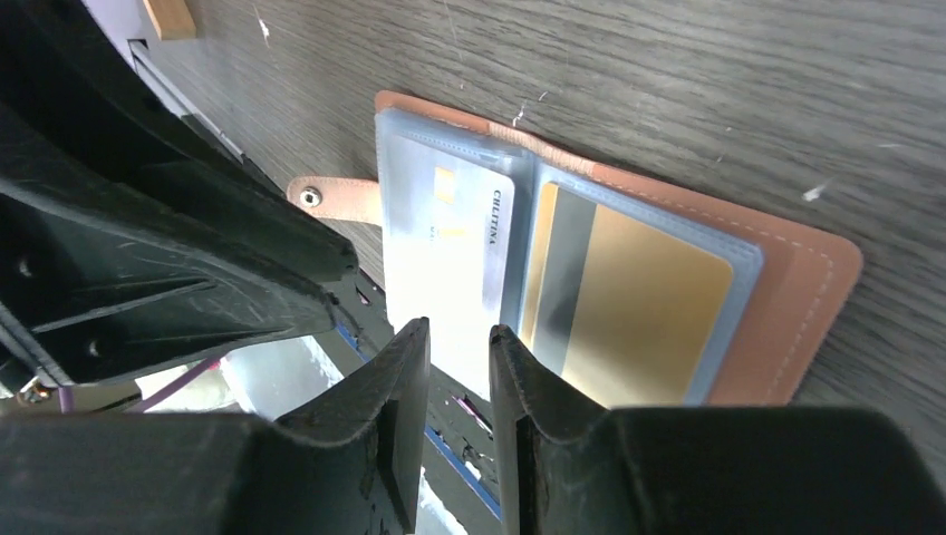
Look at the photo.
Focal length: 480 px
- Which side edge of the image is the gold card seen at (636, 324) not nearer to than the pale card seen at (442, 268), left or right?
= left
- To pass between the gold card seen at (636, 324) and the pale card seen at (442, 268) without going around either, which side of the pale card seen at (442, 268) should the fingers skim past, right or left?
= right
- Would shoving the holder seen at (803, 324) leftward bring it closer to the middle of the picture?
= yes
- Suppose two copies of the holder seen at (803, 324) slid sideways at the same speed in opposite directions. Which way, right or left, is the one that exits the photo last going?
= left
